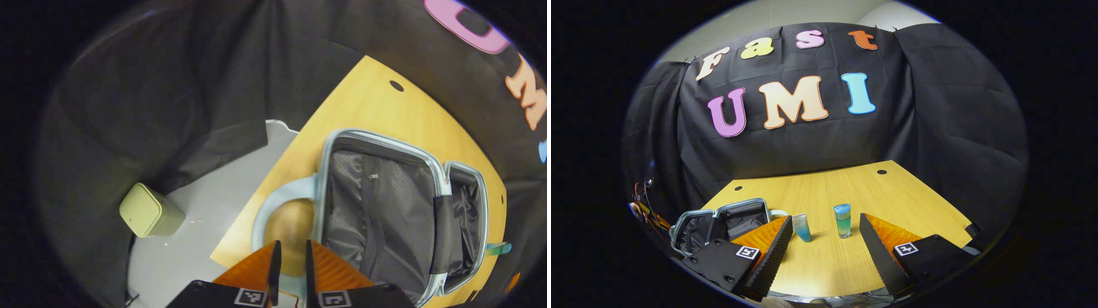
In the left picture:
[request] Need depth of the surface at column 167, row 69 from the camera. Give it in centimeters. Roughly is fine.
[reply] Around 32 cm.
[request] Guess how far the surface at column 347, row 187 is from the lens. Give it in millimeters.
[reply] Its depth is about 190 mm.
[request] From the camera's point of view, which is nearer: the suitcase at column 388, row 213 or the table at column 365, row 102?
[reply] The suitcase is nearer.
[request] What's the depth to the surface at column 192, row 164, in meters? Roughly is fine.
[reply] It's 0.74 m away.
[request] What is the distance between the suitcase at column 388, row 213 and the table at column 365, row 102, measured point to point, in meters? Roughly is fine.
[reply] Looks like 0.27 m.
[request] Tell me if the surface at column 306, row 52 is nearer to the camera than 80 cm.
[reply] Yep
